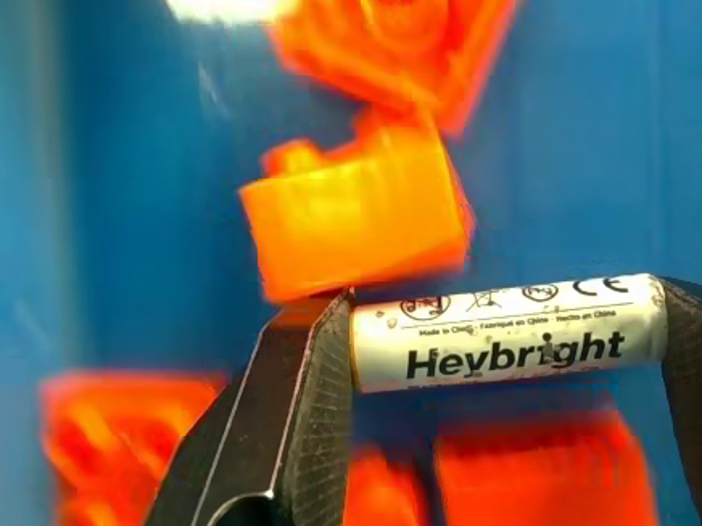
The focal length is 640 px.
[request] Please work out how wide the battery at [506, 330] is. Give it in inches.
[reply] 0.5 inches, roughly.
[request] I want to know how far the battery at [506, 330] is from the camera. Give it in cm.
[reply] It's about 9.5 centimeters away.
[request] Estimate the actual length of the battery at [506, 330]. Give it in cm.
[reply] close to 4.8 centimeters
